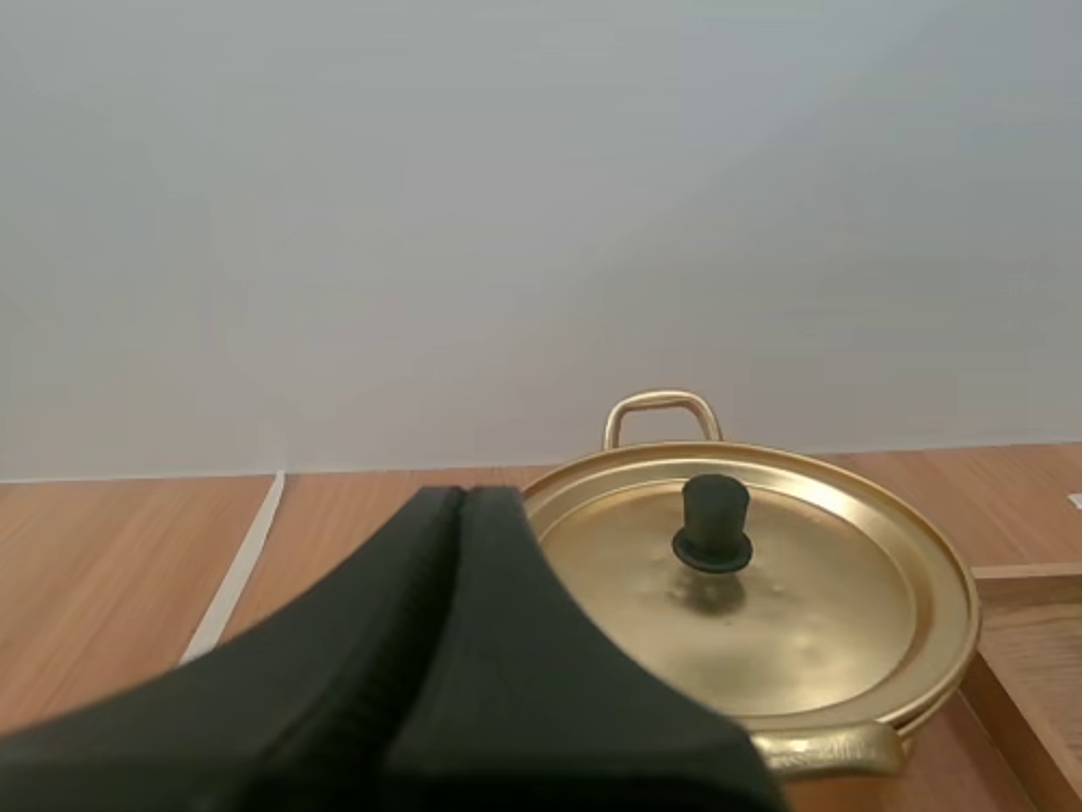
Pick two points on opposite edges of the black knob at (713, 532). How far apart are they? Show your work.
True size ≈ 3.3 cm
Edge pixels: (713, 475), (713, 572)
Size in the image = 572 - 475 = 97 px
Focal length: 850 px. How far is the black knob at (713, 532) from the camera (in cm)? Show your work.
Distance from the camera = focal length * true size / size in the image = 850 * 3.3 / 97 = 28.9 cm
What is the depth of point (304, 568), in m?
0.422
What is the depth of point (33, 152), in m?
0.445
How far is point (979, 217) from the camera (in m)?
0.469
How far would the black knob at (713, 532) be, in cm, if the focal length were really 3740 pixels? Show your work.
Distance from the camera = focal length * true size / size in the image = 3740 * 3.3 / 97 = 127.2 cm
